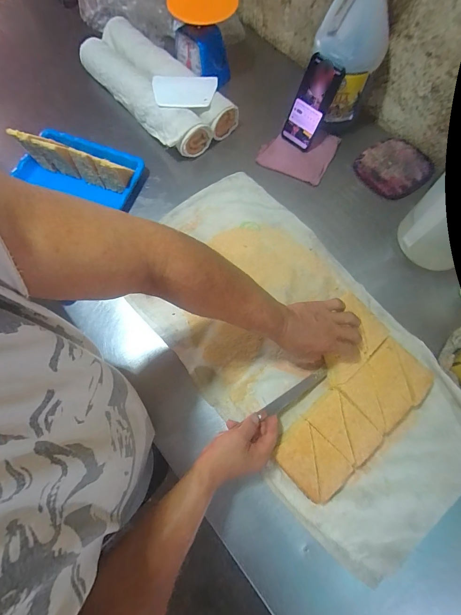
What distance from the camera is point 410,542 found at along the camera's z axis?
0.487 m

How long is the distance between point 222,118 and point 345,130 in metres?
0.307

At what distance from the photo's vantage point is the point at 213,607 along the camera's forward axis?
3.699 ft

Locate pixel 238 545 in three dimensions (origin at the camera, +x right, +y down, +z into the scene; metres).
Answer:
(0.014, 0.410, 0.497)

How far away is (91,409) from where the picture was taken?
314mm

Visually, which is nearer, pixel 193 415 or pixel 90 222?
pixel 90 222

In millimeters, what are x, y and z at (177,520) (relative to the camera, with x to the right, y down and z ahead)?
(-70, 282, 381)

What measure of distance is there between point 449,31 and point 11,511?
88.8cm

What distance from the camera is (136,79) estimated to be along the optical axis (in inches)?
29.62

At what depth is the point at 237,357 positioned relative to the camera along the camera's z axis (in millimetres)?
574

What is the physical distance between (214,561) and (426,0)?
5.642 ft

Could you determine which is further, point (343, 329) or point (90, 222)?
point (343, 329)

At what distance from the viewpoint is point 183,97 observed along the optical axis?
0.690m

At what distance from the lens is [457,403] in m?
0.527

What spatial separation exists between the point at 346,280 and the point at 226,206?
31.9 cm

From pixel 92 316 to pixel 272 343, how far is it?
15.37 inches

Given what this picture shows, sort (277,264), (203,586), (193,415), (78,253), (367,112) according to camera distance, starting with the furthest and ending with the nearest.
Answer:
(203,586) → (367,112) → (277,264) → (193,415) → (78,253)

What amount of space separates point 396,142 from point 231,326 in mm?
609

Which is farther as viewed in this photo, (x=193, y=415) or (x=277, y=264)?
(x=277, y=264)

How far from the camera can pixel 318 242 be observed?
638 mm

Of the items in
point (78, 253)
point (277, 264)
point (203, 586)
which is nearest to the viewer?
point (78, 253)

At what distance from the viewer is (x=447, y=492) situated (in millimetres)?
499

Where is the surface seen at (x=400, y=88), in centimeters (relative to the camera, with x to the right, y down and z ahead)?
(37.7, -48.6, 63.7)
